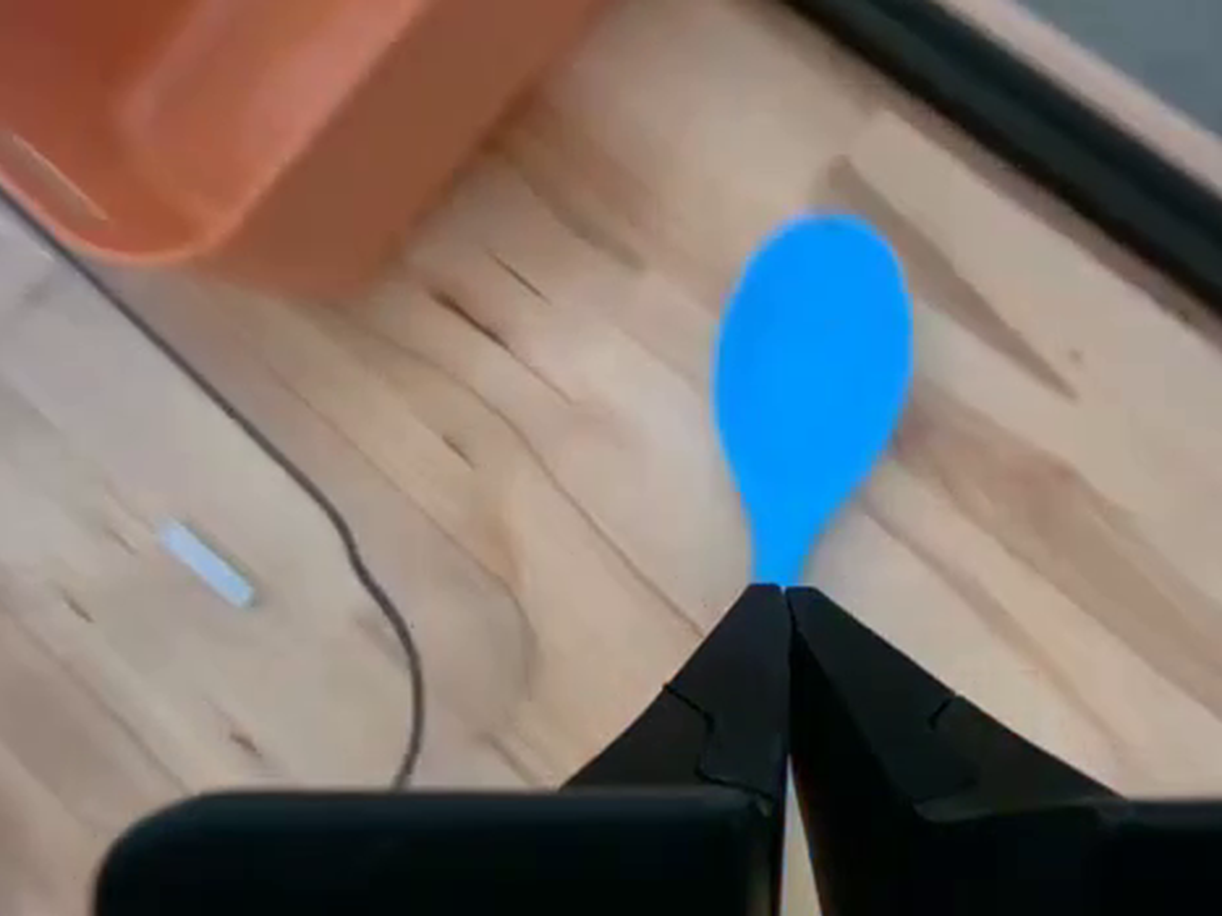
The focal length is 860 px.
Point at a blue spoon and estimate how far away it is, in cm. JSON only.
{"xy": [817, 331], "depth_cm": 25.8}
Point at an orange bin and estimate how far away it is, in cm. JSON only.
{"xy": [228, 134], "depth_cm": 29.9}
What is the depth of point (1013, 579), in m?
0.26
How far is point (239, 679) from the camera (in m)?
0.28
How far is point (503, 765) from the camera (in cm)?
26.7
